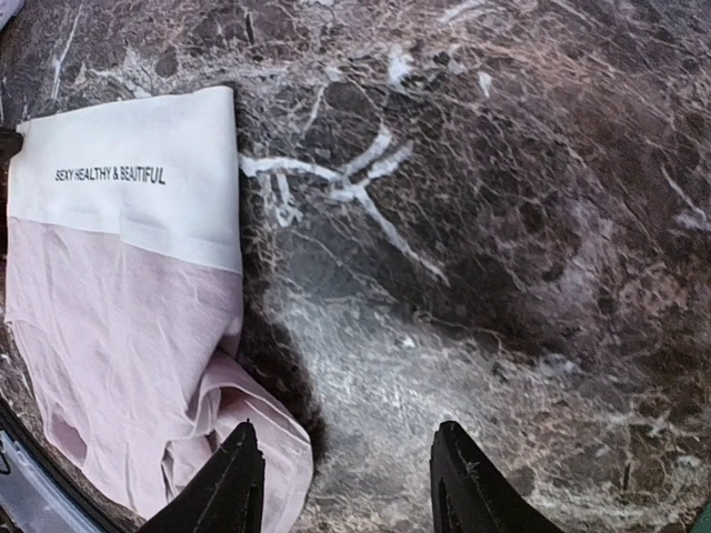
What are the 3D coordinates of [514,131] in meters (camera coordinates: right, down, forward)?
(0.056, -0.045, 0.112)

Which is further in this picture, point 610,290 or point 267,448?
point 267,448

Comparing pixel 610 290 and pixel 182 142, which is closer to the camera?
pixel 610 290

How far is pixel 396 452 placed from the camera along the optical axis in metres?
0.145

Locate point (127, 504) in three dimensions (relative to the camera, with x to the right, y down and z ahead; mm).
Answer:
(-175, 192, 230)

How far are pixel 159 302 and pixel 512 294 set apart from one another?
0.493 feet

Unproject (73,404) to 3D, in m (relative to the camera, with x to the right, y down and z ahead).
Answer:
(-0.211, 0.108, 0.231)

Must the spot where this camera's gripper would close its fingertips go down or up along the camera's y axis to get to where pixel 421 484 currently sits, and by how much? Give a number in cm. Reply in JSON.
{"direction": "down", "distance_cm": 4.2}

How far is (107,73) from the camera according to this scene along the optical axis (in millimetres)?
170

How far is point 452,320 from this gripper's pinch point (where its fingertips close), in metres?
0.061

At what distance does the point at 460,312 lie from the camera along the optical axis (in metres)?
0.128

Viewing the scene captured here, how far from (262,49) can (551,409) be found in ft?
0.595

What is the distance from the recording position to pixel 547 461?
0.124 m

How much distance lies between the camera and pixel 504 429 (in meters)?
0.128

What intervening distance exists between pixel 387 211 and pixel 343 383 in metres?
0.070

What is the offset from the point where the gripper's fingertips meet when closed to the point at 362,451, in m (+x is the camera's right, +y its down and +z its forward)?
(0.007, 0.027, 0.056)

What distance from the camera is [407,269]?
132 mm

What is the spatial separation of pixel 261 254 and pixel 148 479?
0.631 feet

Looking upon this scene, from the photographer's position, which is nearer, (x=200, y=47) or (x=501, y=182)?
(x=501, y=182)

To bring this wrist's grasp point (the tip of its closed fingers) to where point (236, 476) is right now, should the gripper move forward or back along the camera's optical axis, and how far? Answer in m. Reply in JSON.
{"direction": "back", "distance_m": 0.021}

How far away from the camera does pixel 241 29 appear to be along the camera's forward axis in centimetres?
13.8

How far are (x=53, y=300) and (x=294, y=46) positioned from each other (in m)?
0.232

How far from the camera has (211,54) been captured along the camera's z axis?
145 millimetres

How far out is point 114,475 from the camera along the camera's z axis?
227mm

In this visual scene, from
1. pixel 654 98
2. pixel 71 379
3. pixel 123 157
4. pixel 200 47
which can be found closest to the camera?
pixel 654 98

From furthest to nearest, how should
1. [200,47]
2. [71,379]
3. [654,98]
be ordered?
[71,379] → [200,47] → [654,98]

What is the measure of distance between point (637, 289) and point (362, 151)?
0.360 ft
